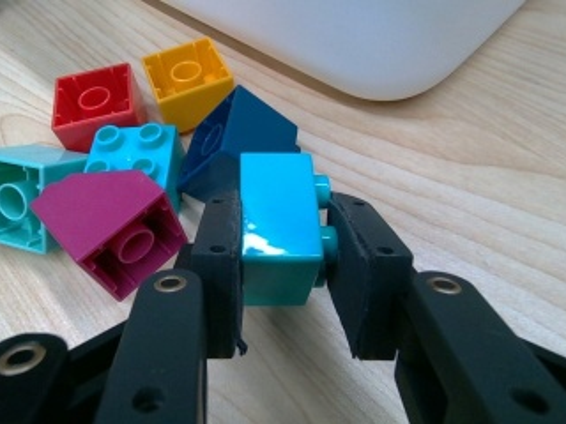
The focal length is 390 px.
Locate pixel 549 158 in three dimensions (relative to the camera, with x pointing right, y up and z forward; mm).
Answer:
(101, 21, 155)

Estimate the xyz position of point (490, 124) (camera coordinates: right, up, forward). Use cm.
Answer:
(8.5, 3.6, 16.5)

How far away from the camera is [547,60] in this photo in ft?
0.607

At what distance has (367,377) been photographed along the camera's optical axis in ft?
0.369

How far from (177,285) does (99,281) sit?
5.3 centimetres

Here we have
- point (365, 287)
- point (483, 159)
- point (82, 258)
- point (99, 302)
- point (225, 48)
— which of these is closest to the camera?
point (365, 287)

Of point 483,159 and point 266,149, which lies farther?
point 483,159

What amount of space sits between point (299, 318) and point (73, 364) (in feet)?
0.243

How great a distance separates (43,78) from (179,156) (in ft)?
0.361

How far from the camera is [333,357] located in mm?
116

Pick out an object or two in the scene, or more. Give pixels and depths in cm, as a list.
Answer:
- light blue studded brick (135, 151): 13.6 cm
- teal hollow block (9, 200): 12.8 cm

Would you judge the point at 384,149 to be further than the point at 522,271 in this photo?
Yes

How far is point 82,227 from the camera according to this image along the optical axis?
0.105m

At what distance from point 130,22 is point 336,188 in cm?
16.3

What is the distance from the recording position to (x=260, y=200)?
98mm

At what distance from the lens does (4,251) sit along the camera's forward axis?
13.7 cm

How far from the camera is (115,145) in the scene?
0.443 ft

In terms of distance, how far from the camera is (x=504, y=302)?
0.407 ft
